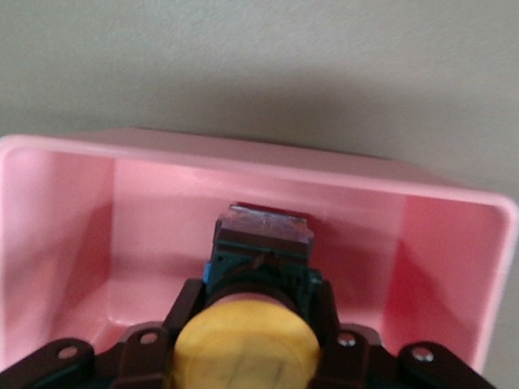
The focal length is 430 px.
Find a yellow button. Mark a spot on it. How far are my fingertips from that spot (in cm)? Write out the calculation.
Where the fingertips would meet: at (260, 306), depth: about 16.4 cm
Yellow button: at (245, 353), depth: about 11.2 cm
Forward = object depth - fingertip depth = 11.2 - 16.4 = -5.2 cm
Right of the fingertips: about -0.1 cm
Down from the fingertips: about -0.7 cm
Straight-line distance = sqrt(forward^2 + right^2 + down^2) = sqrt((-5.2)^2 + (-0.1)^2 + (-0.7)^2) = 5.2 cm
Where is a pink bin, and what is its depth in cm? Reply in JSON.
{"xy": [103, 217], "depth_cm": 17.8}
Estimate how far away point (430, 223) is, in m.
0.17
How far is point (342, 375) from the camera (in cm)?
10.2
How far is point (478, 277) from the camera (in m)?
0.13
